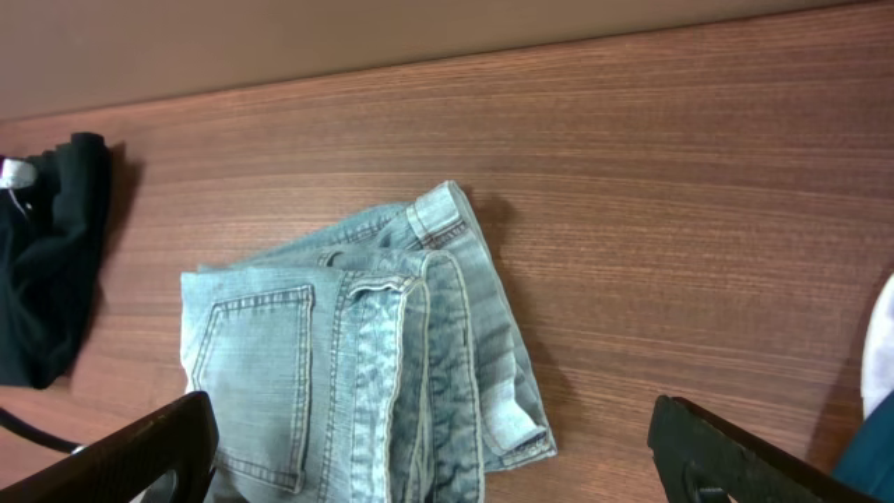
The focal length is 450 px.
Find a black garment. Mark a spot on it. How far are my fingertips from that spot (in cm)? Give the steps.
Where the fingertips would meet: pixel (441, 416), depth ≈ 9.5 cm
Black garment: pixel (53, 211), depth ≈ 46.0 cm
Forward = object depth - fingertip depth = 46.0 - 9.5 = 36.5 cm
Right of the fingertips ≈ -39.9 cm
Down from the fingertips ≈ -7.4 cm
Total distance = √(forward² + right² + down²) = √(36.5² + (-39.9)² + (-7.4)²) = 54.6 cm
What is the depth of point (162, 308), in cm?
43.1
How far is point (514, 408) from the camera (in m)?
0.270
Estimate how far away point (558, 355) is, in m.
0.295
